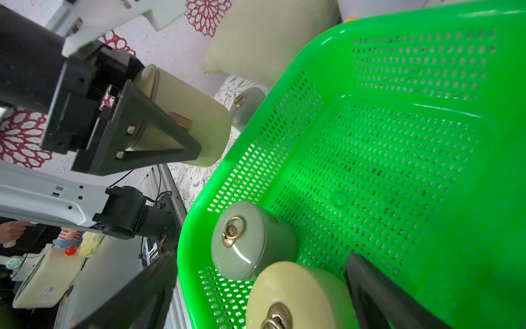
Q1. Relative to the gripper, is the bright green basket located at x=379, y=151 on the left?
A1. Nope.

Q2. How far does the camera sit from the bright green basket located at x=379, y=151? [centimetres] Just the number.
A2. 24.5

